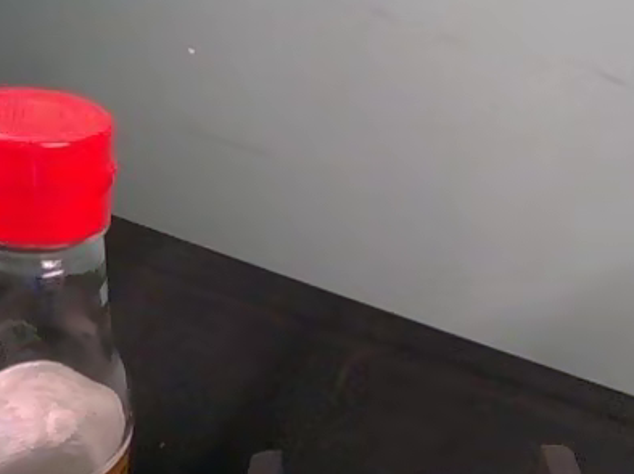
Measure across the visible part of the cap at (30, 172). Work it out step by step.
Actual size ≈ 3.3 cm
Edges: (30, 89), (30, 246)
Size in pixels = 246 − 89 = 157 px
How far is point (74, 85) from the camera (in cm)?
72.5
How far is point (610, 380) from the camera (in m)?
0.732
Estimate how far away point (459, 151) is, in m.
0.656
